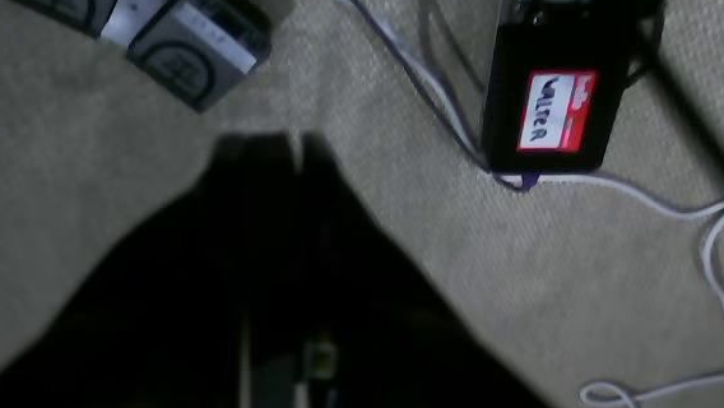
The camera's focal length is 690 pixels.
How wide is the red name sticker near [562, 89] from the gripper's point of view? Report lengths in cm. Approximately 4.9 cm.
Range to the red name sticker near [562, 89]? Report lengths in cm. It's about 53.4 cm away.
